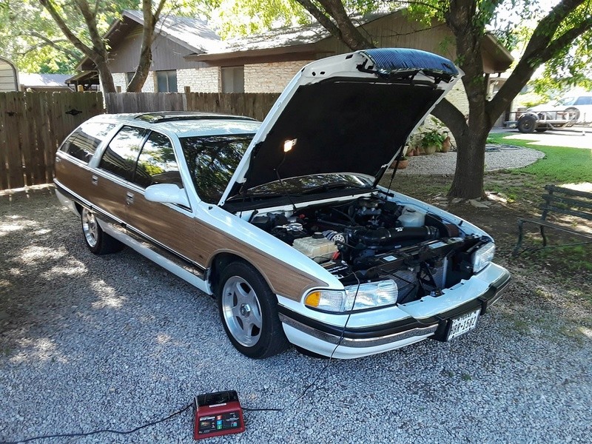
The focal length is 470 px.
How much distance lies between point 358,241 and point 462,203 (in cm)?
523

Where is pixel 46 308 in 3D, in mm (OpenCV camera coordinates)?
(-2282, 797, 4285)

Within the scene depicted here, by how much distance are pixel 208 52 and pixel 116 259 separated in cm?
1158

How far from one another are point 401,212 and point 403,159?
7447 mm

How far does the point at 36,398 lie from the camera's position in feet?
10.1

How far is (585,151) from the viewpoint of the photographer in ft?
51.1

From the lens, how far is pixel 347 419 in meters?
2.93

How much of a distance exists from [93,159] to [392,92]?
330cm

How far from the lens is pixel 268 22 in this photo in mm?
17000

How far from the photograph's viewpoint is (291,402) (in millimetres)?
3074

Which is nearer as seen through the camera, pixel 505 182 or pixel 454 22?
pixel 454 22

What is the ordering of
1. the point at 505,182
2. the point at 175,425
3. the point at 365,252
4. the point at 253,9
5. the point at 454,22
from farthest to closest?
the point at 253,9, the point at 505,182, the point at 454,22, the point at 365,252, the point at 175,425

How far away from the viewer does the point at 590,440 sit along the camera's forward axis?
9.21ft

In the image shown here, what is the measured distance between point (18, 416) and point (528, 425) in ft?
10.4

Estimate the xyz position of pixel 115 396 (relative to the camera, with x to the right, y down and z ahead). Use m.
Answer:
(-1.19, 1.15, 3.09)

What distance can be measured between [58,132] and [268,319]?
7976 mm

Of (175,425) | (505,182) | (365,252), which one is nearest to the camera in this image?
(175,425)

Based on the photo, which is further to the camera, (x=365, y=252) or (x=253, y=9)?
(x=253, y=9)

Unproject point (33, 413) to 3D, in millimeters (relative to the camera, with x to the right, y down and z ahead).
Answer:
(-1642, 1198, 2928)

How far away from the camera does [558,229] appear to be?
5.33 m

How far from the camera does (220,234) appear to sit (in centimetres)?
352

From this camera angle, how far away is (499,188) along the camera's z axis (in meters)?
9.67

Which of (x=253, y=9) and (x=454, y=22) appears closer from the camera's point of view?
(x=454, y=22)
